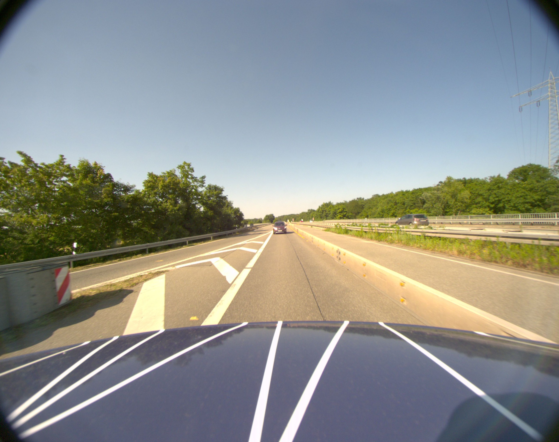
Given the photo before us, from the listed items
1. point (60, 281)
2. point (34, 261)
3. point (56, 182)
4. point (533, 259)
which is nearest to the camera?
point (60, 281)

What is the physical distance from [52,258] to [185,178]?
13.0m

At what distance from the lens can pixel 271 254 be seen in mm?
9980

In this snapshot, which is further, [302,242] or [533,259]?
[302,242]

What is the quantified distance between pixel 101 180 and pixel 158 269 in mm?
13681

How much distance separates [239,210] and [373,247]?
37.2 meters

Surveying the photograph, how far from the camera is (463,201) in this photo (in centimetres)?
4981

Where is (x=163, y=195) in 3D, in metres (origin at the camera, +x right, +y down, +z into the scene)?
(-12.00, -2.81, 20.08)

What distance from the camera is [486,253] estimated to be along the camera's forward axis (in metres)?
7.20

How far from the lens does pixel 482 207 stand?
55.2 meters

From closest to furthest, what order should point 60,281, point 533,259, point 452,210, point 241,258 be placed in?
point 60,281
point 533,259
point 241,258
point 452,210

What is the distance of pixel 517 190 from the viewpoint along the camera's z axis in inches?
1726

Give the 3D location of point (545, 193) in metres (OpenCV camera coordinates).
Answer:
(56.77, -6.29, 42.07)

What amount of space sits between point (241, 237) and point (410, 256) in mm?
18009

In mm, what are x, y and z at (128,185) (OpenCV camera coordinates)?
(-13456, -3368, 17366)

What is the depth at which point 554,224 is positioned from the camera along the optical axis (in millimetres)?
16137

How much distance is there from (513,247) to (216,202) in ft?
95.8

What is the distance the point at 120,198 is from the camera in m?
16.3

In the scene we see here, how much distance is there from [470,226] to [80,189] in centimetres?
3591

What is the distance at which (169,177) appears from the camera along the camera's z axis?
21.5 meters

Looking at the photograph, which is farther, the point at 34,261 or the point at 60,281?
the point at 34,261

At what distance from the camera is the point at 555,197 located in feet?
127

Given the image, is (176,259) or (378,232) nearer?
(176,259)
